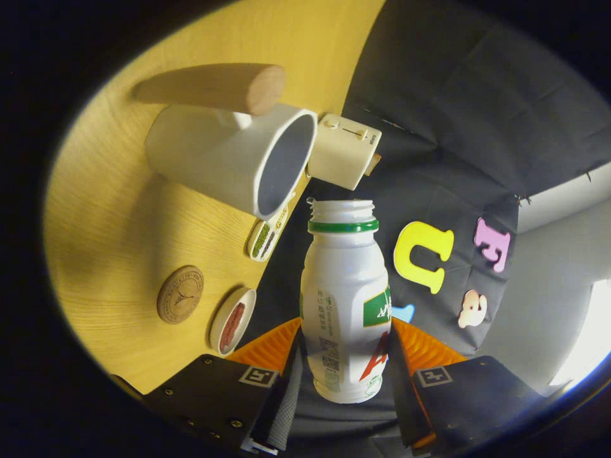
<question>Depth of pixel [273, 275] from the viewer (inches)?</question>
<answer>That's 30.5 inches.</answer>
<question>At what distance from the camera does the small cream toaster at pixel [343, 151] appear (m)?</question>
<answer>It's 0.487 metres away.</answer>
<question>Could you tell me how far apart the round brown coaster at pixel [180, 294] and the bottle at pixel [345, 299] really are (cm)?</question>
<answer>roughly 23.9 centimetres</answer>
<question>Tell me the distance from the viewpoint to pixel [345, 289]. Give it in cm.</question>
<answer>About 9.1 centimetres.</answer>
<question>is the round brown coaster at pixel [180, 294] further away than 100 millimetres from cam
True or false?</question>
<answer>True.</answer>
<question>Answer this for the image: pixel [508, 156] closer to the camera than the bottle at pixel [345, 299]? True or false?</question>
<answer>False.</answer>
